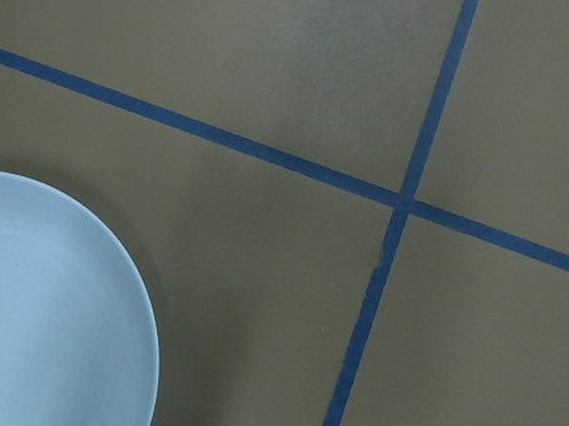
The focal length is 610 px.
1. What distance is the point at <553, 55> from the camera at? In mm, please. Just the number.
438
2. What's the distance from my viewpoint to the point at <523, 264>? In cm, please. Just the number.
41.0
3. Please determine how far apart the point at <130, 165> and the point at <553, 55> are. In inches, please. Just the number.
11.9
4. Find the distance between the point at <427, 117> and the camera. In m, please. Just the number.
0.421
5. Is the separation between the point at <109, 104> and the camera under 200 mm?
no
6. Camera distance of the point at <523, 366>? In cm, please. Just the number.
39.9
